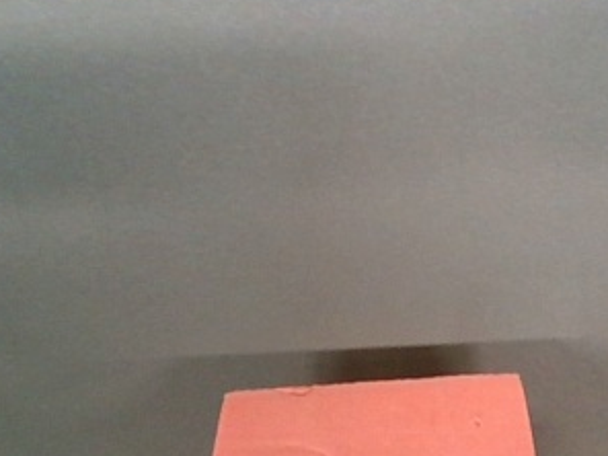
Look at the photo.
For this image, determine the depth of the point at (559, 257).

The depth is 0.169 metres.

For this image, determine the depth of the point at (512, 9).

The depth is 0.154 metres.

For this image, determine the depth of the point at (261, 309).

The depth is 0.185 metres.

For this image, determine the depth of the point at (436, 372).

The depth is 0.183 metres.

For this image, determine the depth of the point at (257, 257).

The depth is 0.181 metres.

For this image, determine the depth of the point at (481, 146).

The depth is 0.164 metres.

